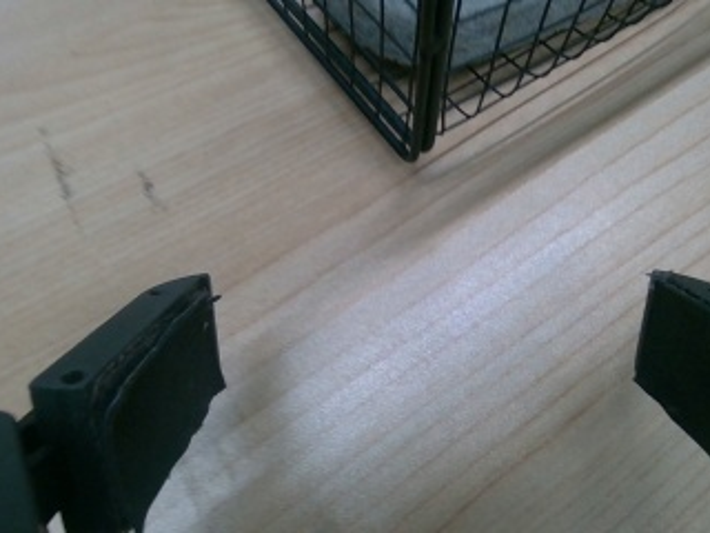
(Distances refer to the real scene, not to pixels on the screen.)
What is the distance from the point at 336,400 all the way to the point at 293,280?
1.29 inches

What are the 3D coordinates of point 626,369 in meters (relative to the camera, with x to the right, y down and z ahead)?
(0.065, 0.025, 0.112)

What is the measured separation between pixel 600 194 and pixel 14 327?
160 millimetres

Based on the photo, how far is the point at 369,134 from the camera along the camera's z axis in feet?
0.472

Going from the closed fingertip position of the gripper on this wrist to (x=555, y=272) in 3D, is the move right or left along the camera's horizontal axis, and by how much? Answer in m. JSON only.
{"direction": "right", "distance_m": 0.037}

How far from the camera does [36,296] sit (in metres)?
0.129

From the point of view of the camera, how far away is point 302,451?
109mm

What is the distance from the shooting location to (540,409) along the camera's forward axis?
11.0cm

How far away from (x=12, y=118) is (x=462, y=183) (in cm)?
14.1

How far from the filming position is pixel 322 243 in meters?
0.130

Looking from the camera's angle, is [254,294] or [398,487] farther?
[254,294]

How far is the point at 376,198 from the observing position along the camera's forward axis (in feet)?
0.442

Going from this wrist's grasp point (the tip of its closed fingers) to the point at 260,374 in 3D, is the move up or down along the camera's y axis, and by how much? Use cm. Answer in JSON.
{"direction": "down", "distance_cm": 2.0}

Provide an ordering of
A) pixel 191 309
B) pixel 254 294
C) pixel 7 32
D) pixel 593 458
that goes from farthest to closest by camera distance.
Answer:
pixel 7 32
pixel 254 294
pixel 593 458
pixel 191 309

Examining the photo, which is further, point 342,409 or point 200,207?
point 200,207

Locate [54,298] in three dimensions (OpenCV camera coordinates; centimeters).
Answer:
(-7.8, 0.8, 12.8)

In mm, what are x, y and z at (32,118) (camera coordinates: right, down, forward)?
(-101, -46, 153)

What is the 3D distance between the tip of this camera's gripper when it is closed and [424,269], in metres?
0.015

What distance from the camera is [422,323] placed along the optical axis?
0.120m

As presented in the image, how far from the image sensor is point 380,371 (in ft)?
0.379

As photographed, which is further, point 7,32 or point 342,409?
point 7,32

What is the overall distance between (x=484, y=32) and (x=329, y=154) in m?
0.060

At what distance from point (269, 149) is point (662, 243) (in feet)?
0.370

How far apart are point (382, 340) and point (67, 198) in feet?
0.326

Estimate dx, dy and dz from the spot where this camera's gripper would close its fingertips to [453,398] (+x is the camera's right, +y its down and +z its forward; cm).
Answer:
(0.8, 2.5, 0.0)

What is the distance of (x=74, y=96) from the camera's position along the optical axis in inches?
6.13

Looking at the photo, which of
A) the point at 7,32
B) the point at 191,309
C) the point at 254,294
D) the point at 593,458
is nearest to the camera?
the point at 191,309
